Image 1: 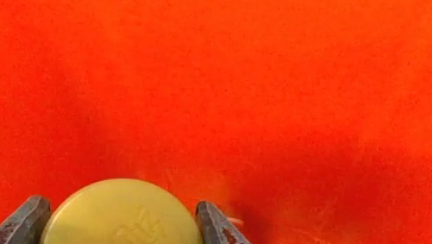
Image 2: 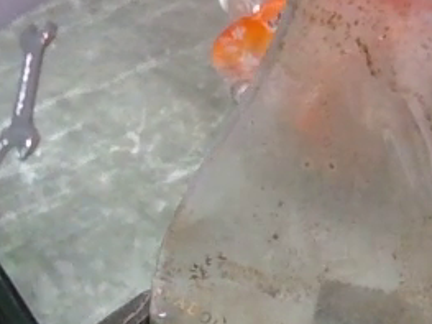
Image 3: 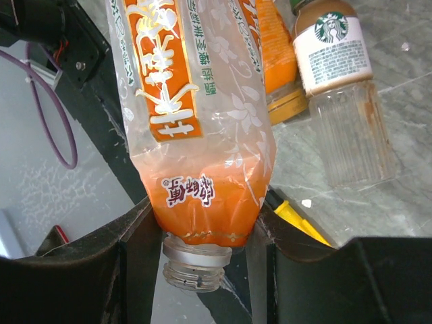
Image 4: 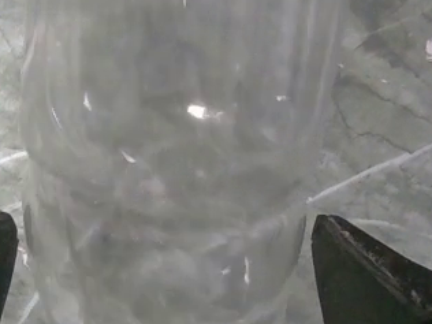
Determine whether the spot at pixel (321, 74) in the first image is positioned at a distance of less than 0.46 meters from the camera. Yes
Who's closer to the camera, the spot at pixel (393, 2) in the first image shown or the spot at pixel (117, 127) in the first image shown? The spot at pixel (393, 2) in the first image shown
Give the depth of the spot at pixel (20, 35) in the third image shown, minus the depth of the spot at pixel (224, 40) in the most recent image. 0.189 meters
